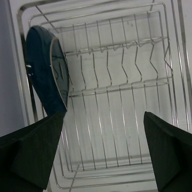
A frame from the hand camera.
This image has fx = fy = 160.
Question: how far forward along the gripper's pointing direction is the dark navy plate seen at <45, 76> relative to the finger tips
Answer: 12.2 centimeters

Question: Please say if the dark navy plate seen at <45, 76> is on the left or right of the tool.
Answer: Left

